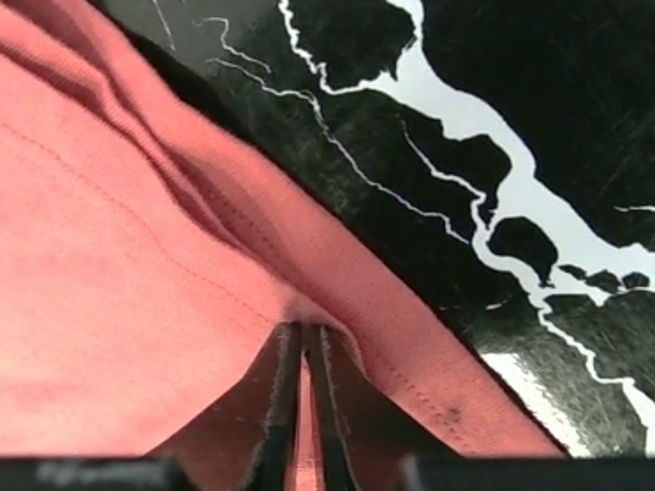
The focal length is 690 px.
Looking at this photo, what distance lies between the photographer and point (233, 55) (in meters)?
0.133

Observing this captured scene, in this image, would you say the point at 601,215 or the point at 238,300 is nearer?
the point at 601,215

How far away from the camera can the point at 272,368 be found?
12.0cm

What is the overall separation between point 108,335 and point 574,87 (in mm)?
121

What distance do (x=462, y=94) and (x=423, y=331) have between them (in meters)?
0.048

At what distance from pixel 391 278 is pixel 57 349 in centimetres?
9.6

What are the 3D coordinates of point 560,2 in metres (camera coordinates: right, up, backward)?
(0.037, 0.038, -0.109)

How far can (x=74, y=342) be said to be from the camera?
0.176m

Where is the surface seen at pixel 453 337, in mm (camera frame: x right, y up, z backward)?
(25, -18, -140)

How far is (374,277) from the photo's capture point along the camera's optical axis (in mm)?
139

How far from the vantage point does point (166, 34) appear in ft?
0.447

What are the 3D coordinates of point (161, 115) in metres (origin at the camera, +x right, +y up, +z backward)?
(-0.034, 0.026, -0.140)

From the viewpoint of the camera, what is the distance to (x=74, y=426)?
0.194 m

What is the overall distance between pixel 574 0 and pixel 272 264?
0.246 ft

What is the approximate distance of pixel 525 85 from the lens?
0.116 metres

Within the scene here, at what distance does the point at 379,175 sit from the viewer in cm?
13.3

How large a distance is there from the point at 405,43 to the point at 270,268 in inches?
2.09

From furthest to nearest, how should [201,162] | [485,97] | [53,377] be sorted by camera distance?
[53,377], [201,162], [485,97]

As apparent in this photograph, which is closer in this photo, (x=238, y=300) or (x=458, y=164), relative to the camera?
(x=458, y=164)

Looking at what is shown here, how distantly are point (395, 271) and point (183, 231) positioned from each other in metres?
0.045

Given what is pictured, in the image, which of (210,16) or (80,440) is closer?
(210,16)

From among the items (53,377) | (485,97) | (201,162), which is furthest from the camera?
(53,377)

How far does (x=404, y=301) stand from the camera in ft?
0.457
